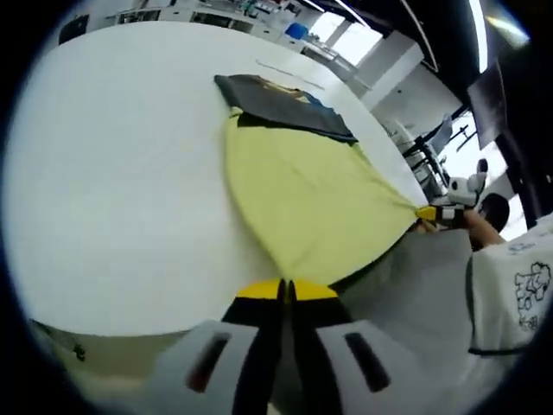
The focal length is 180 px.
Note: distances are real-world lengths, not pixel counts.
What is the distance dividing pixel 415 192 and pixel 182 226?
2.494 ft

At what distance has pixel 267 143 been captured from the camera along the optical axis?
0.24 m

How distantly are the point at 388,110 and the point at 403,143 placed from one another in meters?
3.05

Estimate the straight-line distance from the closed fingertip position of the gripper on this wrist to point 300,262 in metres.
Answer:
0.05

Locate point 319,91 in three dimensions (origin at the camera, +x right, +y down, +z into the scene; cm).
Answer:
(12.2, -38.9, 54.5)

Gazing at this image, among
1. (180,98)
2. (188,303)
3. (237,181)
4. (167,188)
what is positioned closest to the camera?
(188,303)

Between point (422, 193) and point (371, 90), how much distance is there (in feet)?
13.00

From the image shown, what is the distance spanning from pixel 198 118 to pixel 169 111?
4.6 cm

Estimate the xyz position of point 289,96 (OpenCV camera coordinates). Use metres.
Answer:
(0.013, -0.239, 0.363)

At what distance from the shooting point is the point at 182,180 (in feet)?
0.55

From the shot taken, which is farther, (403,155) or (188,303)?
(403,155)

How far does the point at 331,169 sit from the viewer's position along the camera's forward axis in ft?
0.91

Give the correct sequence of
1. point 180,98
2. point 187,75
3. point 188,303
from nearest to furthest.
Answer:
point 188,303, point 180,98, point 187,75

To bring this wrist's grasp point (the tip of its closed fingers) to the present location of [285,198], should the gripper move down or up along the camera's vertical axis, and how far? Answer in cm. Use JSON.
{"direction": "up", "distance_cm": 5.5}

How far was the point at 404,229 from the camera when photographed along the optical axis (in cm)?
29.3

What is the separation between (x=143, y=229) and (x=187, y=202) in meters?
0.05

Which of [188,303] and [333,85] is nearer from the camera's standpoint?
[188,303]

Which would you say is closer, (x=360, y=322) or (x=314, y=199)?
(x=360, y=322)

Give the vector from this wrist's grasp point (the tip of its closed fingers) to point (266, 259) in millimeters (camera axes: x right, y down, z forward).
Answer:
(-15, 6, 49)

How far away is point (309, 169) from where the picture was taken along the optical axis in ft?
0.82

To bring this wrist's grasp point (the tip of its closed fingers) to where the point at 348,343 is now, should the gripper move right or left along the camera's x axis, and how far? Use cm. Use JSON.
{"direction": "right", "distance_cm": 2.7}

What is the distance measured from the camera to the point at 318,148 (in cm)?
29.5

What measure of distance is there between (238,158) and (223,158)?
0.02 m

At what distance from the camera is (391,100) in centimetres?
390.7

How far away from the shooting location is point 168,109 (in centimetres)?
19.6

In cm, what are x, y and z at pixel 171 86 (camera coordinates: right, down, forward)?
(-19.0, -19.5, 21.7)

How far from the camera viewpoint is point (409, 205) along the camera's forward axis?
33.7 cm
